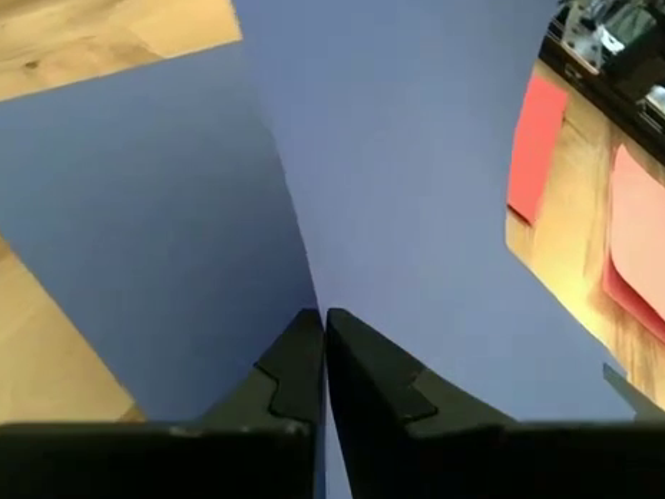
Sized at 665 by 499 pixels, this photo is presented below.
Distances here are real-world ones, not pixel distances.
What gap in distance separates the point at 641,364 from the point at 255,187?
27.1cm

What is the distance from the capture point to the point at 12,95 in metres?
0.175

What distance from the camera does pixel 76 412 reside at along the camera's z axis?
0.134 m

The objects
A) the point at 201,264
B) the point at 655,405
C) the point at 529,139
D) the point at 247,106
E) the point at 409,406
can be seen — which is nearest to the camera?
the point at 409,406

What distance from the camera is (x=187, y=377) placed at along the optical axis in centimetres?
15.7

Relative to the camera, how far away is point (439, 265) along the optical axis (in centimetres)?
26.2

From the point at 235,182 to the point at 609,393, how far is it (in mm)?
243

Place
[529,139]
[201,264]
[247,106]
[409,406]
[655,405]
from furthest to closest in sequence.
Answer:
[529,139], [655,405], [247,106], [201,264], [409,406]

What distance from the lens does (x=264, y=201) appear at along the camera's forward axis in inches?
8.56

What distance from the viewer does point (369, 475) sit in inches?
2.91

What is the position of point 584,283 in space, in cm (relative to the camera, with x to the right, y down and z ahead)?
(16.9, 2.3, 33.1)

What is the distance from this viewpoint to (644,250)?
40.2 centimetres

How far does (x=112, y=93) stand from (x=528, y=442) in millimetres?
219

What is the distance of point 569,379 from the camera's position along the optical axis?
26.8 centimetres

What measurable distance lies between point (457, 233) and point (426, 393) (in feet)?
0.755

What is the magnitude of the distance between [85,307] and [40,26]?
14.1 centimetres

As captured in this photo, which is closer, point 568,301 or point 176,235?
point 176,235

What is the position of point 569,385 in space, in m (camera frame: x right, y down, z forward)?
(0.129, 0.074, 0.266)

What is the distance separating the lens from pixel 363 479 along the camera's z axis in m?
0.077

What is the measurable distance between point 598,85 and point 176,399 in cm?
55.6

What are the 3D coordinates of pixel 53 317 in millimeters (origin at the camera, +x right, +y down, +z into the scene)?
(-91, 22, 143)

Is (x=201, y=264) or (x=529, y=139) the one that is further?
(x=529, y=139)

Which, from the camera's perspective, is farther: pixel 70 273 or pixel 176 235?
pixel 176 235
